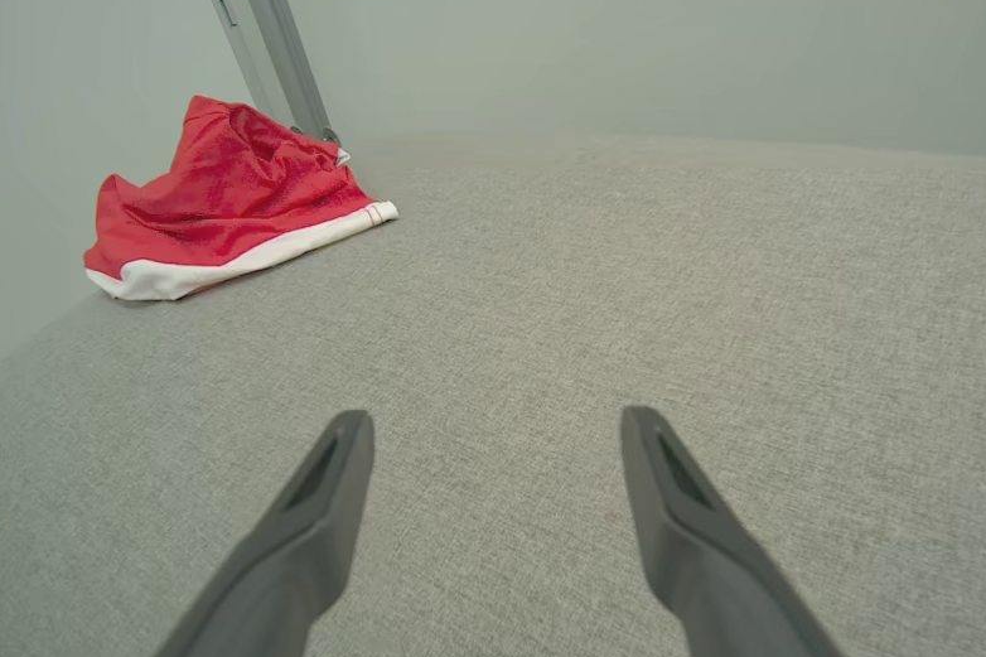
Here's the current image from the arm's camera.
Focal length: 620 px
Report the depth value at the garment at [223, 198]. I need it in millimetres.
approx. 418 millimetres
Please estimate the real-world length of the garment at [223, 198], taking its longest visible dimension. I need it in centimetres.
approx. 18.9 centimetres
